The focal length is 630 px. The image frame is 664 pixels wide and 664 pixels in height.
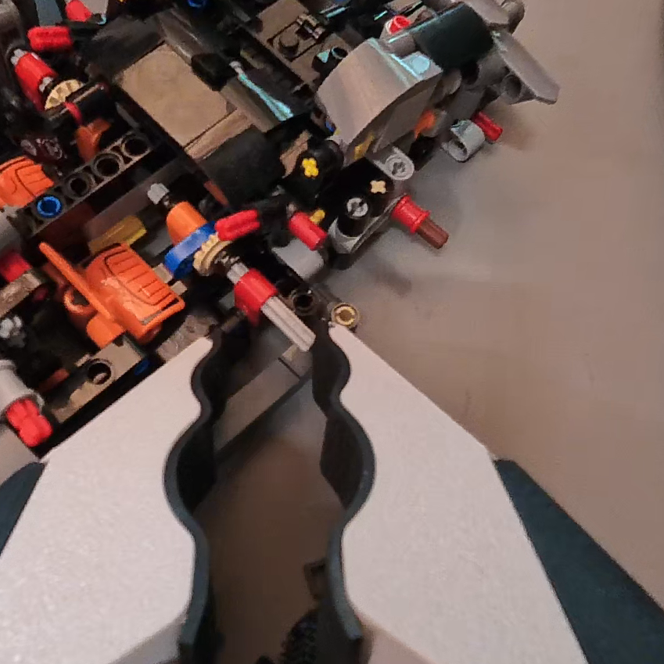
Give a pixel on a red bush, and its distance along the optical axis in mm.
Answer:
(252, 288), 141 mm

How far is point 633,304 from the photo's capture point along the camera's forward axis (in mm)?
192

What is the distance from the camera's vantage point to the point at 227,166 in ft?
0.449

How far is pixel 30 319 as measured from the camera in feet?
0.403

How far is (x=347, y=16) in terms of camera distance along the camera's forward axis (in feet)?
0.557

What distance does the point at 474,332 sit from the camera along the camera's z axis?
0.589 feet

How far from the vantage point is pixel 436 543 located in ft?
0.260

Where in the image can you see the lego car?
(86, 170)

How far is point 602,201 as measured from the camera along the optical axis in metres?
0.206

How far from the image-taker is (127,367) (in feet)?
0.413
